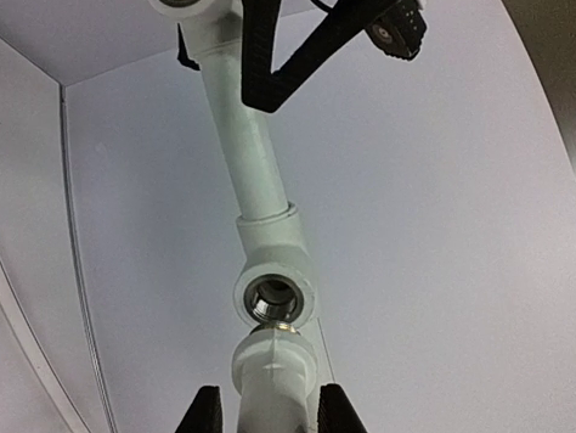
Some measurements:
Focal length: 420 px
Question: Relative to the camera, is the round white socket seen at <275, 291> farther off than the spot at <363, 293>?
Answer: no

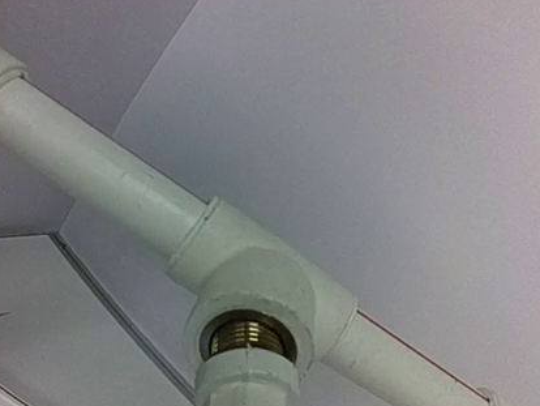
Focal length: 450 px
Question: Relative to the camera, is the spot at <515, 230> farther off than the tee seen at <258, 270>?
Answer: yes

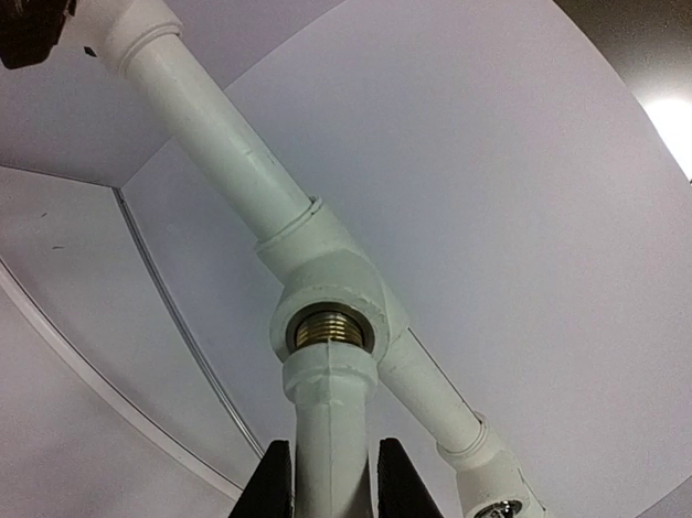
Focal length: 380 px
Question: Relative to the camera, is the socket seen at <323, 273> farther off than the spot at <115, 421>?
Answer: no

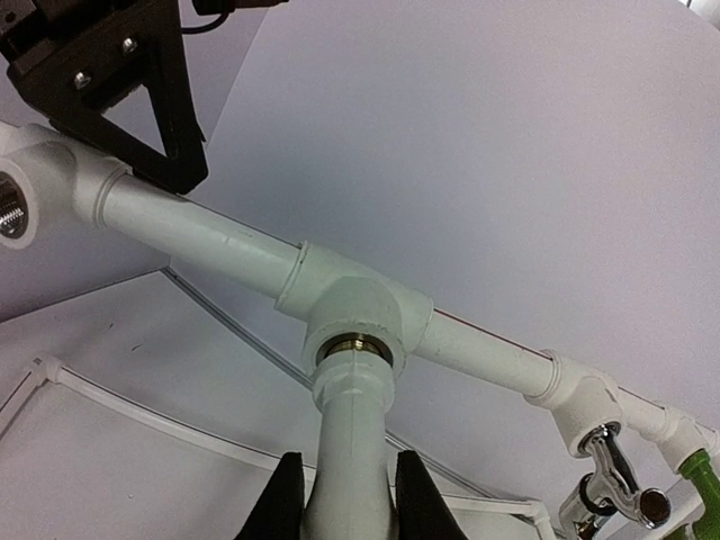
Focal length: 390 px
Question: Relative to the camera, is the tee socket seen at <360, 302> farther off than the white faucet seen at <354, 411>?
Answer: yes

